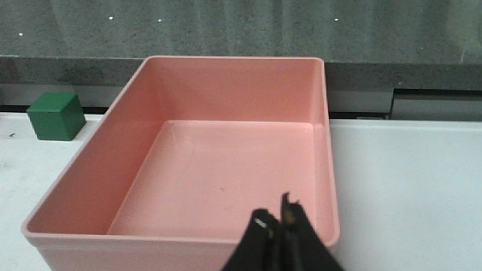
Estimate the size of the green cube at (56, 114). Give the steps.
Actual size: about 6.7 cm
Opposite edges: (56, 92), (56, 139)
Size in pixels = 139 - 92 = 47 px
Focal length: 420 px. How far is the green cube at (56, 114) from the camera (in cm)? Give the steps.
Depth = focal length * actual size / size in pixels = 420 * 6.7 / 47 = 59.9 cm
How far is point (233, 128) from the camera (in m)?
0.600
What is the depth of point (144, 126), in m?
0.545
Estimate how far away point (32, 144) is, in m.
0.587
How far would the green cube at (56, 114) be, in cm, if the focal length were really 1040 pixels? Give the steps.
Depth = focal length * actual size / size in pixels = 1040 * 6.7 / 47 = 148.3 cm
